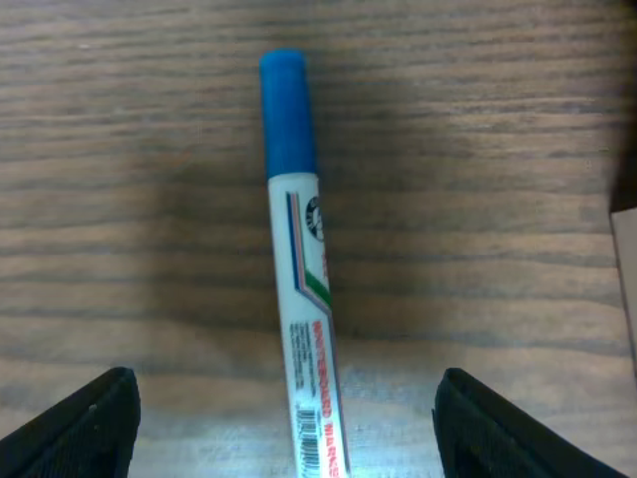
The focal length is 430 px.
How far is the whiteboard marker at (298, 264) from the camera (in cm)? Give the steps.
True span ≈ 1.4 cm
Endpoints: (275, 267), (325, 262)
Span in pixels = √((325 - 275)² + (267 - 262)²) = 50 px
Distance = focal length × true span / span in pixels = 430 × 1.4 / 50 = 12.0 cm
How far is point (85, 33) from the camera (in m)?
0.147
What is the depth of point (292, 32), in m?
0.144
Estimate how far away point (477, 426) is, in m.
0.076
